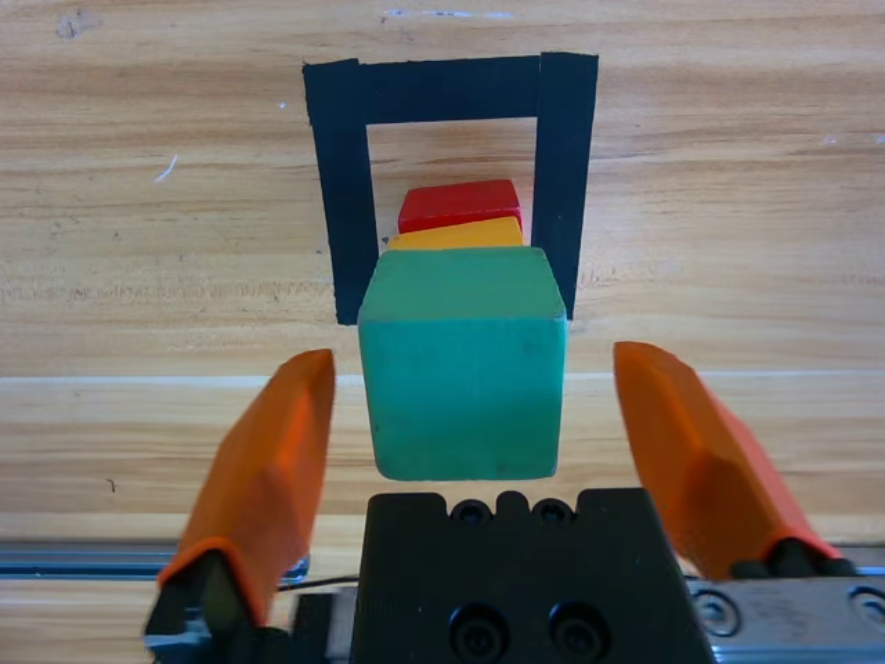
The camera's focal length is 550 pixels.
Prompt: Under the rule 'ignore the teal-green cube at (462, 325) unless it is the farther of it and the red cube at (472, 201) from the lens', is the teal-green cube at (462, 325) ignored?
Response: yes

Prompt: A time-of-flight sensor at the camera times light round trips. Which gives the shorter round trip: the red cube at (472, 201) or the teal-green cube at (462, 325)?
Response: the teal-green cube

